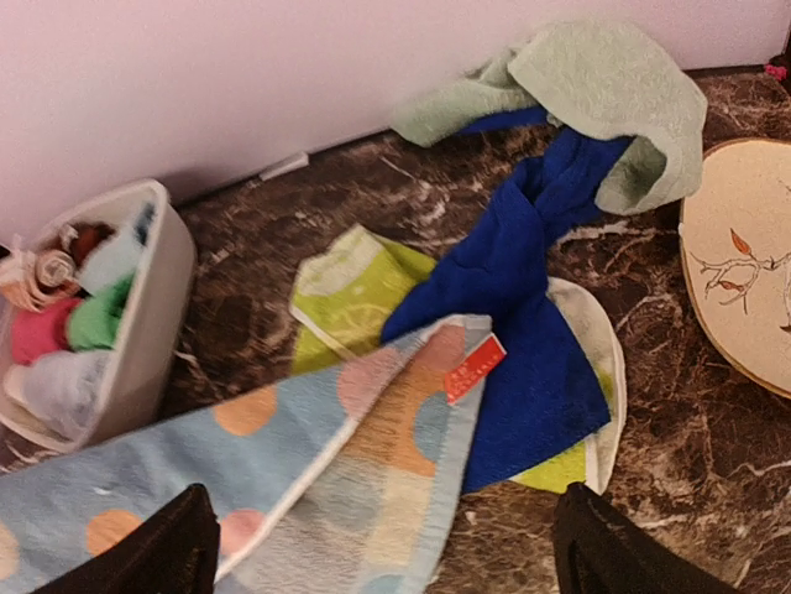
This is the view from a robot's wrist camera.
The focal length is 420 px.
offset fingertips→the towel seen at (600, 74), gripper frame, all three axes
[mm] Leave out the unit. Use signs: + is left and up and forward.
-147, 123, 218
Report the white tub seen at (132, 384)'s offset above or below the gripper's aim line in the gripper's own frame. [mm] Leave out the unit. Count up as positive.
-107
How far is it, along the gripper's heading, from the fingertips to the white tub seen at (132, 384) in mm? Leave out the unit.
179
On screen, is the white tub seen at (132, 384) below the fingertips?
no
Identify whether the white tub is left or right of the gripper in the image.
left
